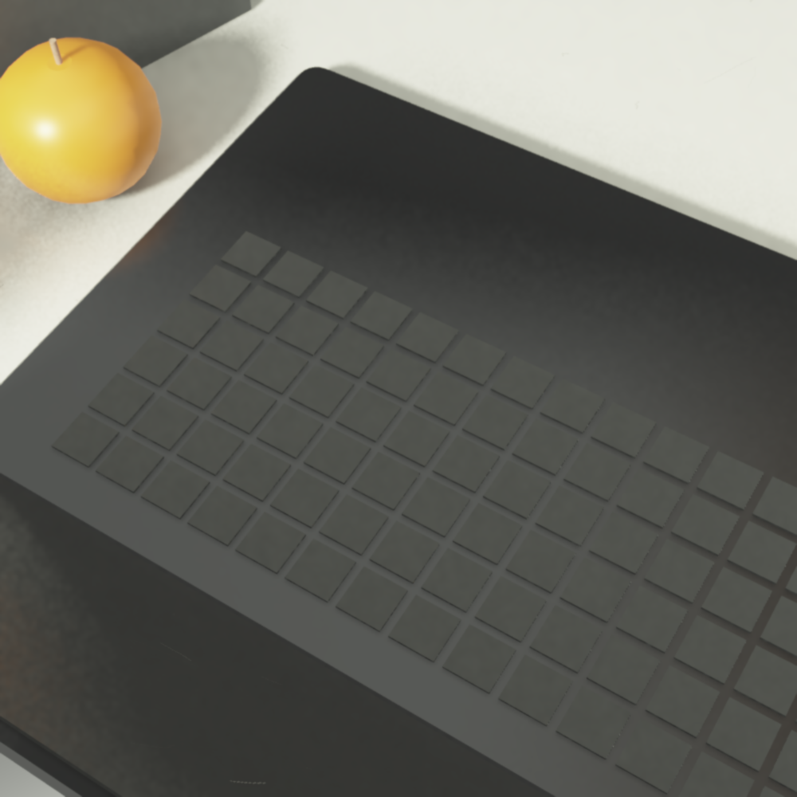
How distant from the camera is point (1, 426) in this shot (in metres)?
0.453

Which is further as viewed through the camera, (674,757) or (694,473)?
(694,473)

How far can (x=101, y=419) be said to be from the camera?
1.486 feet

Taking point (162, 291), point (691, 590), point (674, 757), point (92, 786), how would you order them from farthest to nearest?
point (162, 291) > point (691, 590) > point (674, 757) > point (92, 786)

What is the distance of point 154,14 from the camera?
0.557 metres

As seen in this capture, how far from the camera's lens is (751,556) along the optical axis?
16.28 inches

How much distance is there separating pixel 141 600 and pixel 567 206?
0.772 feet

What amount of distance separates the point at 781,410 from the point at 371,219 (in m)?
0.164

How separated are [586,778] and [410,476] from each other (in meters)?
0.111

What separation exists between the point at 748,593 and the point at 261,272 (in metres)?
0.205

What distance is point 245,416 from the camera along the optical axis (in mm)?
450

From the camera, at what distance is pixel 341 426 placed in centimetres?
44.8

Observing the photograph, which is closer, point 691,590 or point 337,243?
point 691,590

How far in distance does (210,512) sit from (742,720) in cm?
17.4

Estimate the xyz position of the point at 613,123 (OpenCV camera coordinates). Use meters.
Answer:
(0.087, -0.112, 0.543)

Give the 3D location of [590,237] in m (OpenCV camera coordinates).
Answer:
(0.071, -0.059, 0.493)

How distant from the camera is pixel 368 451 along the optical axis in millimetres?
441

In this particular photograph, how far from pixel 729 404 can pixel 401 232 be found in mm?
136

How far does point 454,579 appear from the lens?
0.413 m

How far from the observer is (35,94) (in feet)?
1.587

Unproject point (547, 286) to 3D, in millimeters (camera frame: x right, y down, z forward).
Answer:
(53, -40, 480)

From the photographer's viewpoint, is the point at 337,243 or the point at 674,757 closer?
the point at 674,757

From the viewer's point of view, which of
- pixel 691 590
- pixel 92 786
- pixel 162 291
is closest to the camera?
pixel 92 786
